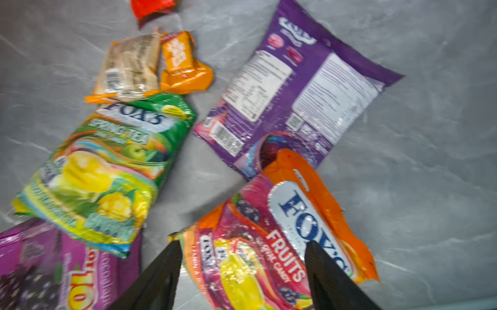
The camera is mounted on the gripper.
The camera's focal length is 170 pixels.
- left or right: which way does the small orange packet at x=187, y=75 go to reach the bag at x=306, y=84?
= right
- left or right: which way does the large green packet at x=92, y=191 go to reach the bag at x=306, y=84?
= right
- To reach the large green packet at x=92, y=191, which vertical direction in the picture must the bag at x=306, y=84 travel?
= down
